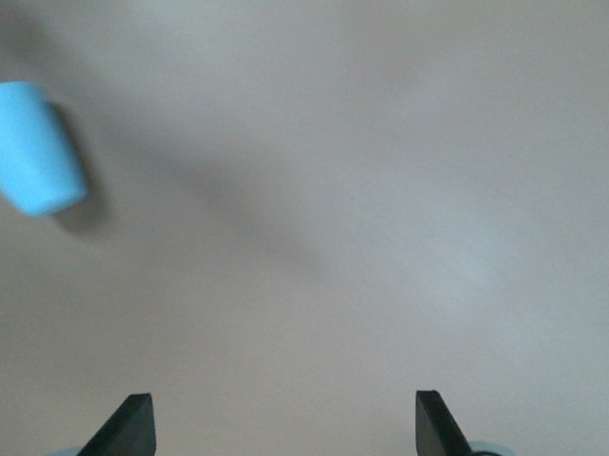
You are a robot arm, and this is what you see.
Report the depth value at the surface at column 352, row 257. Report lengths in millimetres. 440mm.
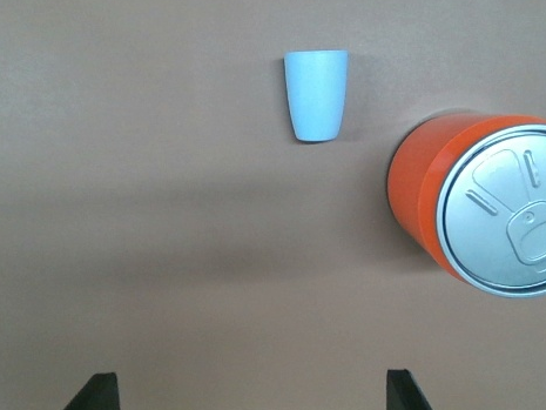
Report the depth value at the surface at column 369, row 33. Report lengths in millimetres. 576mm.
